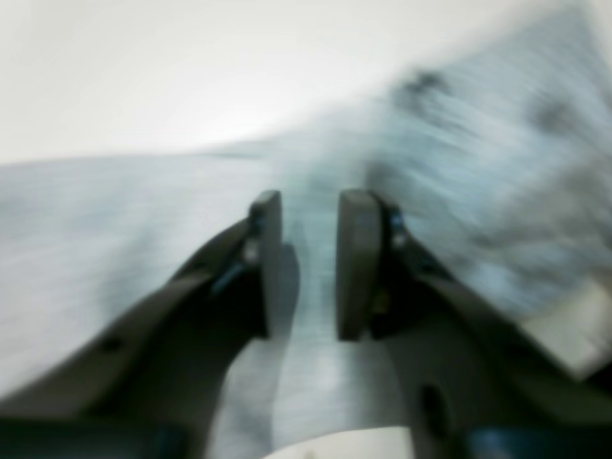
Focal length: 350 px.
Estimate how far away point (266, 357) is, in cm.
20.0
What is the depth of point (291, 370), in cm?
20.5
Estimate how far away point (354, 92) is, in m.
0.234
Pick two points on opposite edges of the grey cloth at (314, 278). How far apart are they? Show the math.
Real span ≈ 18.7 cm
Edges: (275, 136), (355, 428)
Span in pixels = √((355 - 275)² + (428 - 136)²) = 303 px
